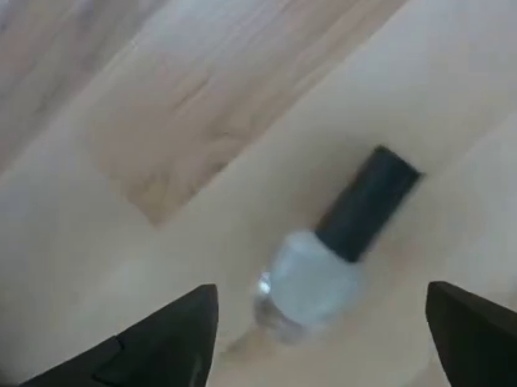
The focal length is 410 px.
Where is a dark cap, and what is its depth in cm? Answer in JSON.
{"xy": [370, 199], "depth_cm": 11.9}
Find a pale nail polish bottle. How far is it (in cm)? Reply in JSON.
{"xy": [309, 285], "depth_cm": 12.5}
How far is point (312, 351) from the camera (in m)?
0.142
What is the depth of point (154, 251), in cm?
12.9
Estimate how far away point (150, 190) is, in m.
0.125
